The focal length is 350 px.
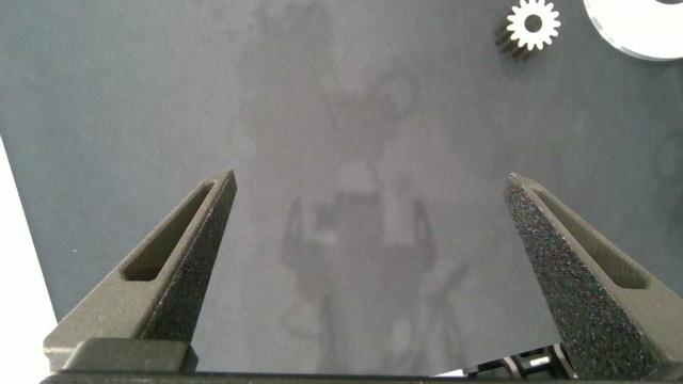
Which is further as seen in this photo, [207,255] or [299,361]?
[299,361]

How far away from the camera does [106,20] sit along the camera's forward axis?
0.30m

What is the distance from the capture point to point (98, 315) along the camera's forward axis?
67 mm

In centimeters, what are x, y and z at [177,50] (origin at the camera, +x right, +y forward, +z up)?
(-14.4, 30.3, 12.4)

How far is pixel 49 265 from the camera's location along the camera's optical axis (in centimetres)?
30.8

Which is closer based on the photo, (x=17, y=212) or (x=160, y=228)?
(x=160, y=228)

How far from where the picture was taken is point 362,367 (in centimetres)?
31.0

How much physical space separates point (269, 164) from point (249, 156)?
19 millimetres

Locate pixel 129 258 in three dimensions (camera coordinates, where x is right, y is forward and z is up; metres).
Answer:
(-0.050, 0.081, -0.016)

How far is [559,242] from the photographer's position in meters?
0.09

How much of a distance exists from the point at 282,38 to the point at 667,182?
0.36 meters

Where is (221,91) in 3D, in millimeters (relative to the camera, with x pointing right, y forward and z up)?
(-106, 304, 89)

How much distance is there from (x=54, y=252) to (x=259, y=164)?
20.1 cm

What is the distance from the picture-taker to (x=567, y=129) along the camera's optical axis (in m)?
0.30

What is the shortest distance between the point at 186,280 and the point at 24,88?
1.144ft

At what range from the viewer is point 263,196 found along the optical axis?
0.31 meters

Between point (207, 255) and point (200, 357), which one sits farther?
point (200, 357)

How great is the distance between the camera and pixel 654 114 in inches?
11.83

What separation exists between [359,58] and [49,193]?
30.1 centimetres

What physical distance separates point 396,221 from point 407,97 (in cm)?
10.9

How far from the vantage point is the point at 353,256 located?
0.31 m
